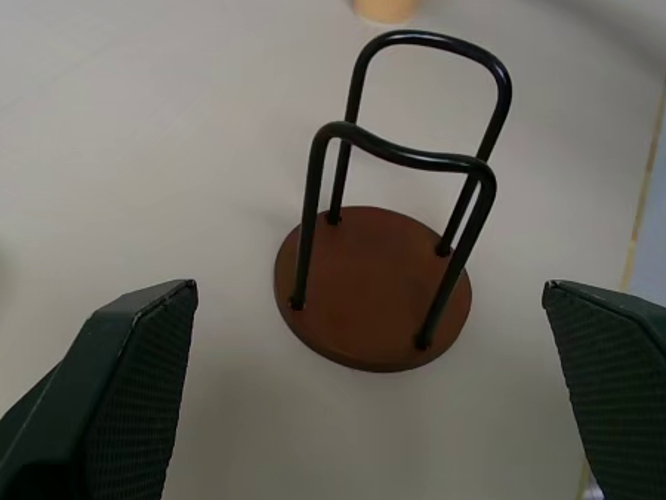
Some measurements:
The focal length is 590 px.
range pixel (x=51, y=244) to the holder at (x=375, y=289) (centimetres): 15.7
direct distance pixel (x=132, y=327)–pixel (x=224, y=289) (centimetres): 19.7
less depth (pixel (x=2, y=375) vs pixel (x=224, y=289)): pixel (x=2, y=375)
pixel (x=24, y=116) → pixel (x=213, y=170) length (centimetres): 12.5
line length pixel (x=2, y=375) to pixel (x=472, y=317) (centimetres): 20.6
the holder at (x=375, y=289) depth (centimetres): 26.9
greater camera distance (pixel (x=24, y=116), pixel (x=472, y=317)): pixel (x=24, y=116)
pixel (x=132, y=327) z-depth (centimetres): 7.4
